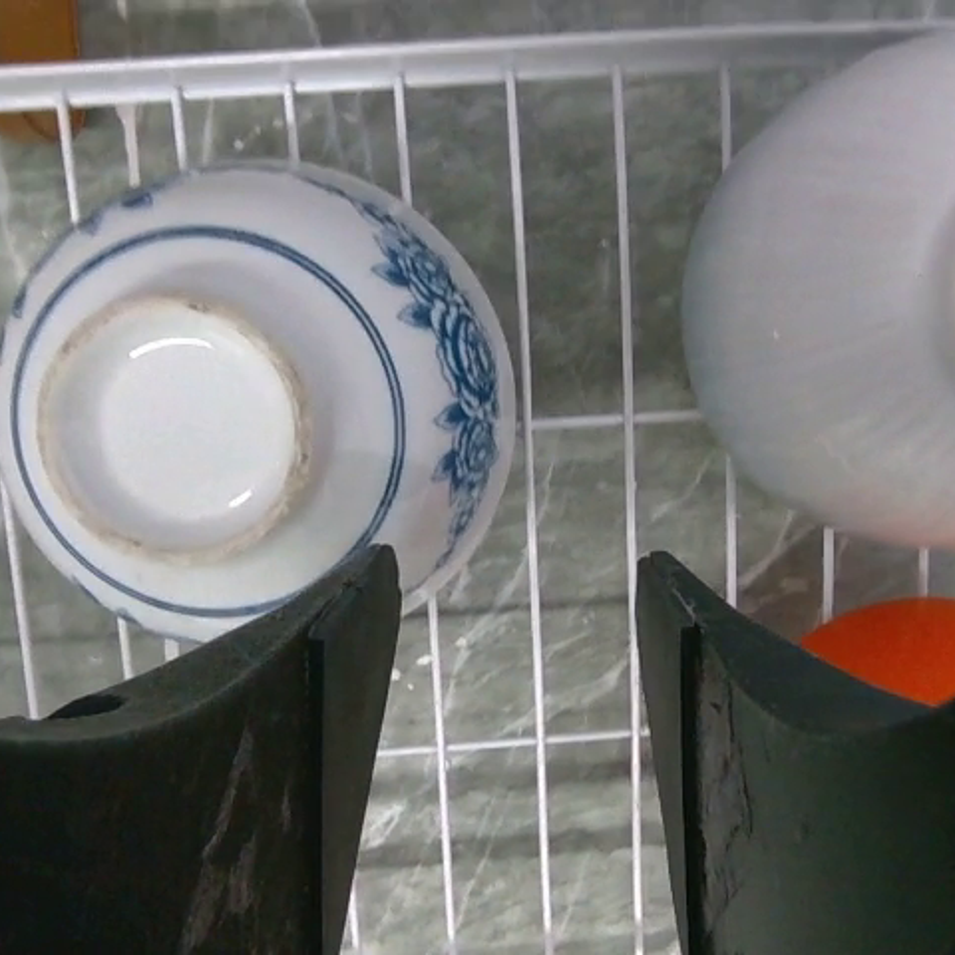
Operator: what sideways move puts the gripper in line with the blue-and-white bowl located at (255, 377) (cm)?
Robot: left: 4.9 centimetres
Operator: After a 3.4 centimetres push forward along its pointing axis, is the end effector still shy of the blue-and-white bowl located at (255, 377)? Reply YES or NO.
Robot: NO
